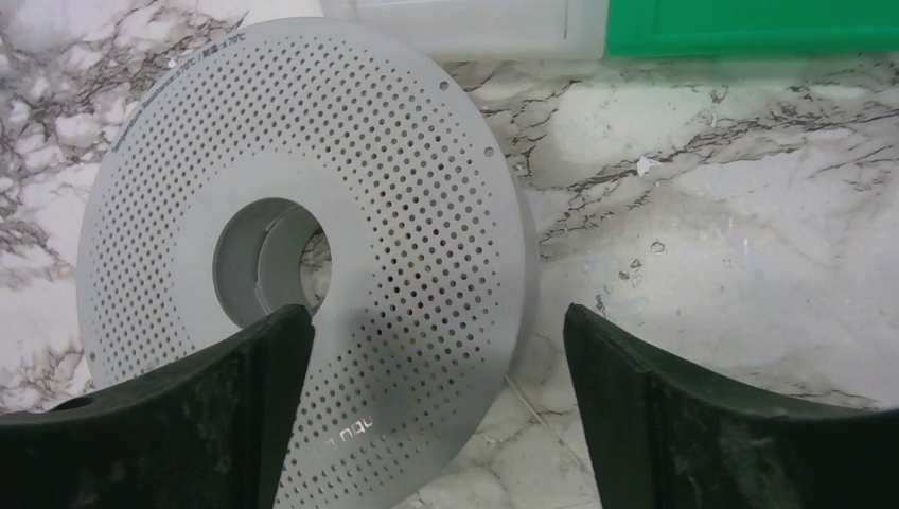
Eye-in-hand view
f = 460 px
### Is the robot's tool lined up with the perforated flange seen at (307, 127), allowing 20 mm of error?
No.

### If the gripper moves 44 mm in the direction it points, is it still short of the perforated flange, or not?
Yes.

